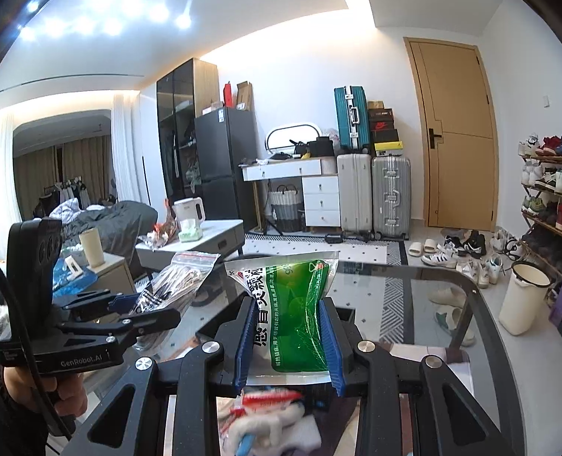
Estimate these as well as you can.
Estimate how far point <262, 426> lies from point <142, 106> in the physical scene. A rough figure will do. Reply in plain English. The segment joining point <142, 106> and point <262, 426> has a length of 4.1 metres.
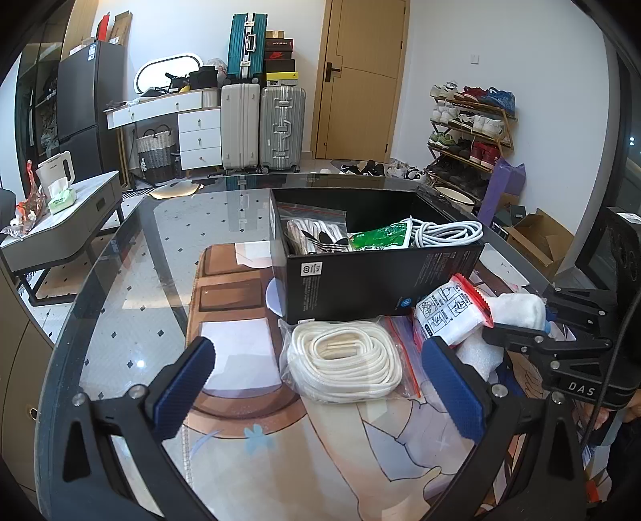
Estimate how far point <258, 74> lies from point <192, 217> in the physical scene. A rough figure will do. Reply in plain English. The segment joining point <192, 217> and point <258, 74> has a length of 1.8 metres.
